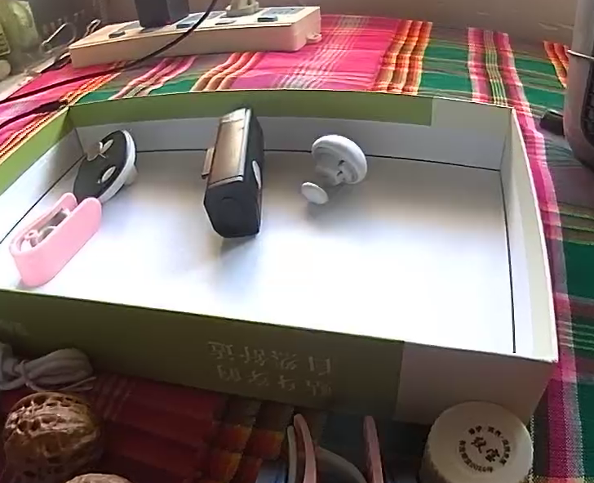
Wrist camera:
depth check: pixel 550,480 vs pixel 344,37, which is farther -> pixel 344,37
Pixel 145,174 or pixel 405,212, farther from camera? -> pixel 145,174
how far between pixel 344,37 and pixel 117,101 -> 10 in
